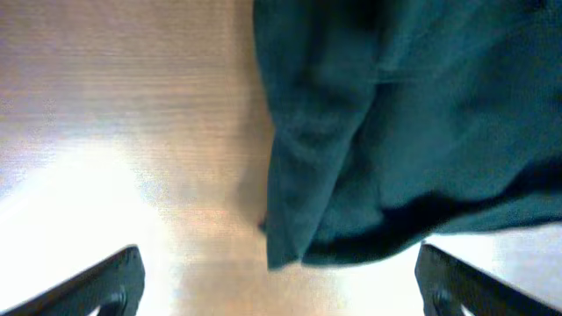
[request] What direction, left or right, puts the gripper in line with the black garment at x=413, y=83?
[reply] right
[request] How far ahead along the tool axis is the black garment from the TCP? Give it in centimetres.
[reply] 8.5
